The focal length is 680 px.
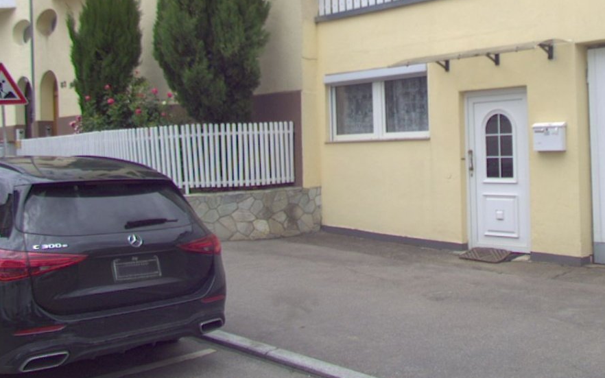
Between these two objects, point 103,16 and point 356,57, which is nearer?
point 356,57

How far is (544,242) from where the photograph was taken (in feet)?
25.6

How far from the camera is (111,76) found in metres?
12.1

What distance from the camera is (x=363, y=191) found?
32.1 feet

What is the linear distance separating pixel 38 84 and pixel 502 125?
12571 millimetres

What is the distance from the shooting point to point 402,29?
9102 millimetres

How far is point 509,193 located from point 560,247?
931 millimetres

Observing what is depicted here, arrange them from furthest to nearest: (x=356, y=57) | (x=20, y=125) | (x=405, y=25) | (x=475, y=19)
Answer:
(x=20, y=125)
(x=356, y=57)
(x=405, y=25)
(x=475, y=19)

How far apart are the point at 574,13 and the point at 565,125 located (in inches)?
48.3

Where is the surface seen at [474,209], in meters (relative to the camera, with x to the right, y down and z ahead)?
(2.21, 0.26, 8.61)

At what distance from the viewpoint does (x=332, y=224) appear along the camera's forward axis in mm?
10337

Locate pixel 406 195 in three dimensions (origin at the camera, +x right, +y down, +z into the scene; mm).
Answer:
(1428, 85, 9246)

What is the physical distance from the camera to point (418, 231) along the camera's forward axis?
30.0 feet

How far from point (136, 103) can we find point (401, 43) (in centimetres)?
511

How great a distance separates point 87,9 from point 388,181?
8887 mm

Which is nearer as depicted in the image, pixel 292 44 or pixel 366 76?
pixel 366 76

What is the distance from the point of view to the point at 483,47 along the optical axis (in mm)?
8188

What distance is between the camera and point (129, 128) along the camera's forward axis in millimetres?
12390

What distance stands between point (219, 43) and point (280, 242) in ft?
9.40

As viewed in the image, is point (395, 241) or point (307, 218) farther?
point (307, 218)

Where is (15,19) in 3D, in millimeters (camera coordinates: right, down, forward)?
(-7313, -4263, 18173)

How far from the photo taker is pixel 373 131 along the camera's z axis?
10.1 meters

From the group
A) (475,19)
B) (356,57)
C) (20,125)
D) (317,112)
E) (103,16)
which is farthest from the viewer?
(20,125)
